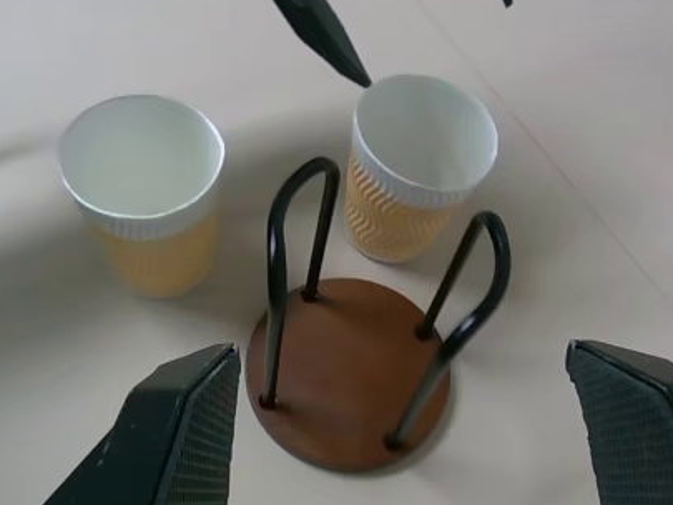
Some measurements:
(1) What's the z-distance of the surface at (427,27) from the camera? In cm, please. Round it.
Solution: Roughly 50 cm.
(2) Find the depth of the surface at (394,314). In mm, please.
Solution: Roughly 365 mm.
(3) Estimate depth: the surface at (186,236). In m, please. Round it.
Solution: Roughly 0.31 m.
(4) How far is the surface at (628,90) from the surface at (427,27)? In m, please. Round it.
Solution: Roughly 0.16 m.
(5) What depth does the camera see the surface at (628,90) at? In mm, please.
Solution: Roughly 499 mm.
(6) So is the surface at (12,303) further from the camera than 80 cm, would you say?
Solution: No.
